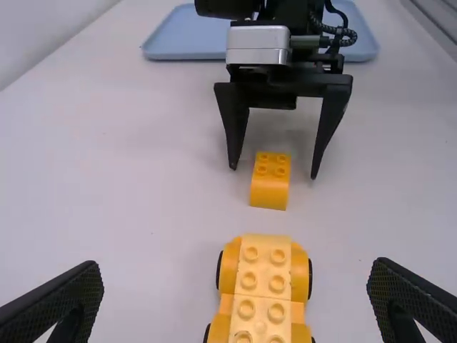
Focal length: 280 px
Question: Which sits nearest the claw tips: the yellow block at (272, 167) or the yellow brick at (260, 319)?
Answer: the yellow brick

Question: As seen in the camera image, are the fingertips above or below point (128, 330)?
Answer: above

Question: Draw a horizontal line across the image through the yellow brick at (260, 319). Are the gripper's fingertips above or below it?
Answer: above

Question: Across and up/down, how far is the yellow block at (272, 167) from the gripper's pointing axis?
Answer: right by 33 mm, down by 31 mm

